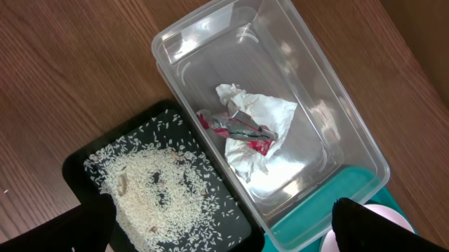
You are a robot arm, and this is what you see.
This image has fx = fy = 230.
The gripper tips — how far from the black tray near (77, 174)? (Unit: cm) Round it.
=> 33 cm
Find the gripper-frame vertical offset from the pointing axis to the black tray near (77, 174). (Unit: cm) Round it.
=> 14 cm down
